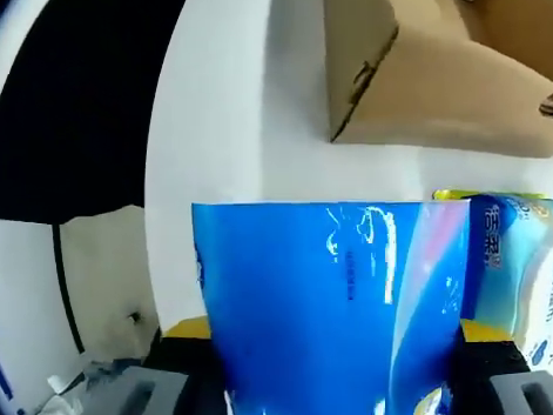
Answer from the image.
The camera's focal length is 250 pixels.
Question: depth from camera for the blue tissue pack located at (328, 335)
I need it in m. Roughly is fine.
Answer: approx. 0.06 m

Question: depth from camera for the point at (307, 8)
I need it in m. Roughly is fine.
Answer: approx. 0.13 m

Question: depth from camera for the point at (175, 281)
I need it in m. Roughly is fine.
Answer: approx. 0.13 m

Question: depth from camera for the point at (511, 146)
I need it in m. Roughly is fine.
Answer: approx. 0.09 m

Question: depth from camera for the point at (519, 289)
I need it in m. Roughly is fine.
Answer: approx. 0.06 m

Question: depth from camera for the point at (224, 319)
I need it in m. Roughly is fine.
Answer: approx. 0.07 m

